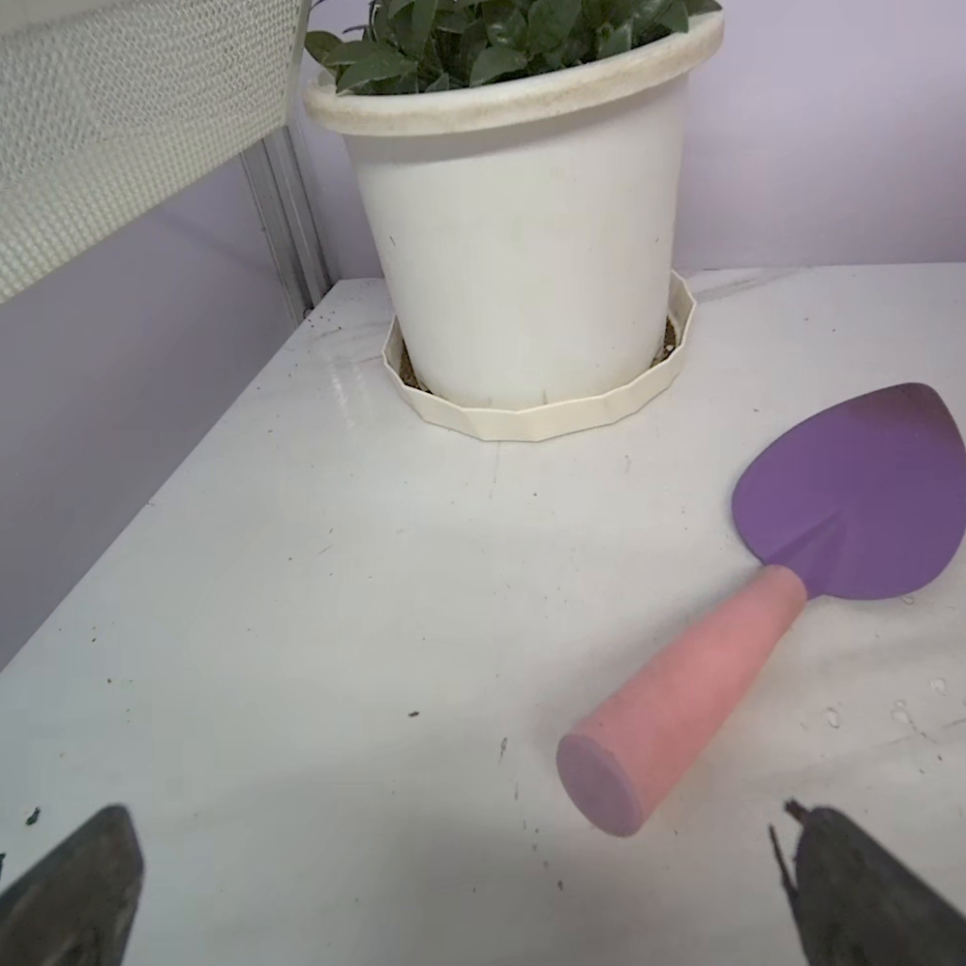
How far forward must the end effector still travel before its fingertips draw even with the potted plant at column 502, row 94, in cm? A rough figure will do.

17 cm

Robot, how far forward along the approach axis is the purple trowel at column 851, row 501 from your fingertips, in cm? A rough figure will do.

15 cm

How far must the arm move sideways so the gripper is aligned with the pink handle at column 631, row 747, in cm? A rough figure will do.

4 cm right

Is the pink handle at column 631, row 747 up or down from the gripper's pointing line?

down

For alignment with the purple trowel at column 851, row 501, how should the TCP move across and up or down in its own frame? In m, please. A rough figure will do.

0.14 m right / 0.03 m down

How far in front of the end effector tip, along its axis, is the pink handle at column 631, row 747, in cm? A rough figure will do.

5 cm

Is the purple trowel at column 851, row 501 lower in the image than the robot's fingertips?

no

